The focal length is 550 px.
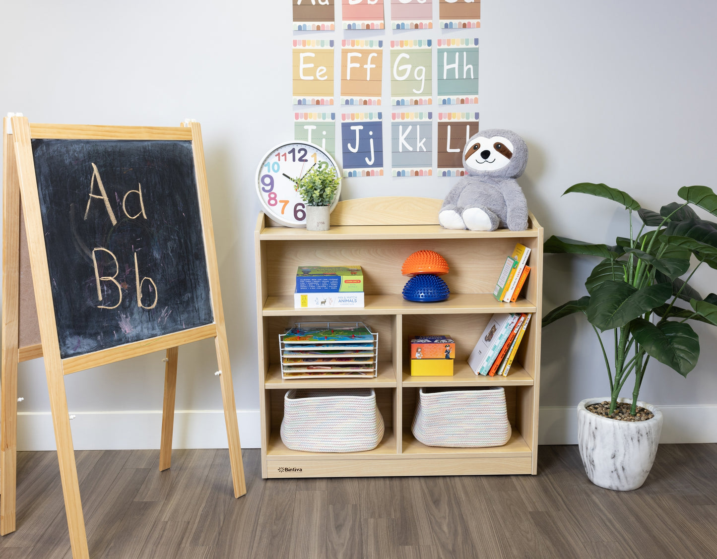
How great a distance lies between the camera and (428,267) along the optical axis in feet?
6.72

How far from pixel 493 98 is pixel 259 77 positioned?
0.91 meters

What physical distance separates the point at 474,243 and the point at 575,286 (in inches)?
18.7

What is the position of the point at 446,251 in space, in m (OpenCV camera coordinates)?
(0.36, -0.11, 2.23)

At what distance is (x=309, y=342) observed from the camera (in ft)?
6.75

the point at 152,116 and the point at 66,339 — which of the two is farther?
the point at 152,116

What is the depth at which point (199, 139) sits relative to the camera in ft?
6.18

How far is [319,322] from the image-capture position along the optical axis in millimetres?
2273

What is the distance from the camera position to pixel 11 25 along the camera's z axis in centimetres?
207

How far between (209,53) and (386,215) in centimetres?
91

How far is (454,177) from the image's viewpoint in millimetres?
2193

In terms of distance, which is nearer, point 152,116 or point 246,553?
point 246,553

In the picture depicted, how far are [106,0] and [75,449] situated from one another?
1785 mm

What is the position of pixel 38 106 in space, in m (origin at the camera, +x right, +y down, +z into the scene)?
(-1.22, -0.66, 2.11)

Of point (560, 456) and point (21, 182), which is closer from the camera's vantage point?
point (21, 182)

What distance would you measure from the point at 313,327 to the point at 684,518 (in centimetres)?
146

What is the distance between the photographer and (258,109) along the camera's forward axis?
2.14 meters

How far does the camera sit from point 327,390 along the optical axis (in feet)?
7.48

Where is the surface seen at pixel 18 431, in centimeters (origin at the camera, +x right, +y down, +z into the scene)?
(-143, 64, 231)

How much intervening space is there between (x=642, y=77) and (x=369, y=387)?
1601mm

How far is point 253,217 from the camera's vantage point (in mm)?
2217
